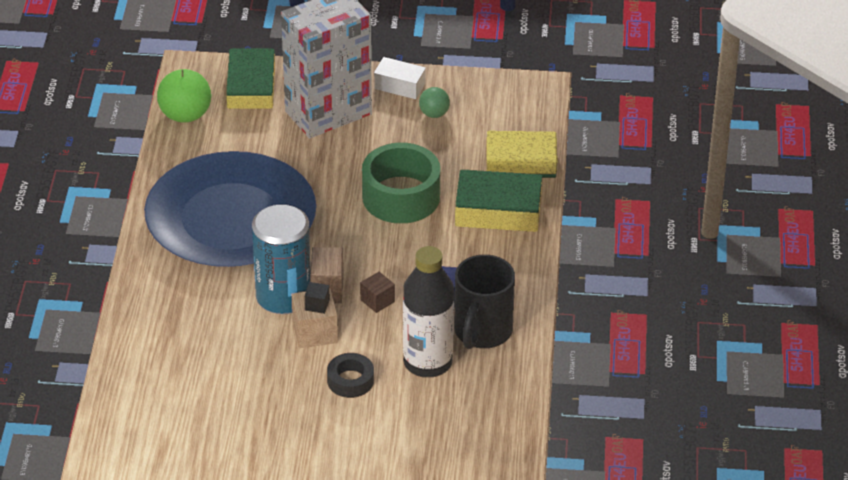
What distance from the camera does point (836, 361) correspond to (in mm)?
4158

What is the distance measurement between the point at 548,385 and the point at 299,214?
35.0 centimetres

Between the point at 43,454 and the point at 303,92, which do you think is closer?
the point at 303,92

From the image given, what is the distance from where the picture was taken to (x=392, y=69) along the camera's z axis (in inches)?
135.33

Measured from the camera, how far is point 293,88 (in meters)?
3.362

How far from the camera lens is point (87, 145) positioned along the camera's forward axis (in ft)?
14.836

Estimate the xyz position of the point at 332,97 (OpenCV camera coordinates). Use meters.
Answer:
(-0.115, -0.179, 3.354)

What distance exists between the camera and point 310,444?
2.994m

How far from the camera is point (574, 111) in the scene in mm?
4595

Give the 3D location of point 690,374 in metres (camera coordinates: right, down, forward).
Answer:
(0.413, 0.209, 4.135)

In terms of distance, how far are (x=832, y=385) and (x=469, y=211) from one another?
108.5 cm

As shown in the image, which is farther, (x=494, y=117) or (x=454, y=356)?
(x=494, y=117)

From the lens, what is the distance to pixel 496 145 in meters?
3.325

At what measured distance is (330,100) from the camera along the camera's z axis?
11.008 ft

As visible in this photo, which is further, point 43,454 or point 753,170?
point 753,170

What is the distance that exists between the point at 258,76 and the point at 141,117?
3.885 ft

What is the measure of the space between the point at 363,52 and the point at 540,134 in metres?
0.244
